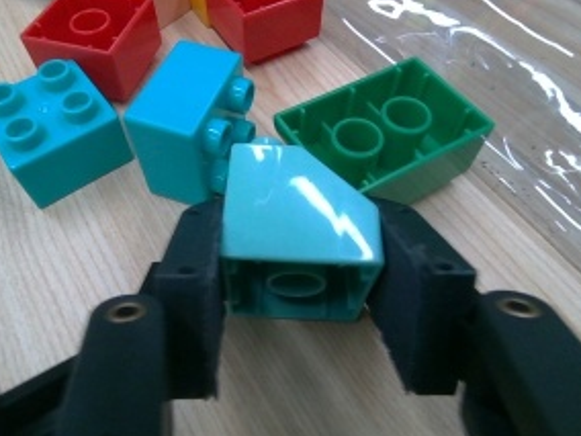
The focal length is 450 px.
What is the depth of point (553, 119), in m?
0.15
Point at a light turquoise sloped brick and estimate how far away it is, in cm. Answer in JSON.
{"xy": [299, 232], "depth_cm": 8.1}
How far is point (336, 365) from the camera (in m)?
0.10
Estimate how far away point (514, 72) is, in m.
0.16
